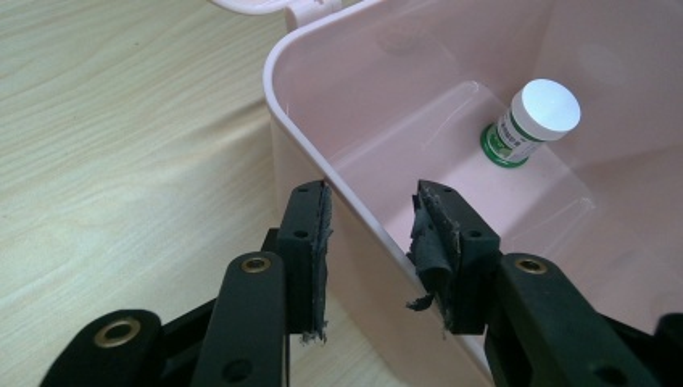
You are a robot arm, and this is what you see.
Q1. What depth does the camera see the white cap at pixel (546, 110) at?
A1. 21.8 centimetres

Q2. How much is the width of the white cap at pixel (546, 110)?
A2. 3.8 centimetres

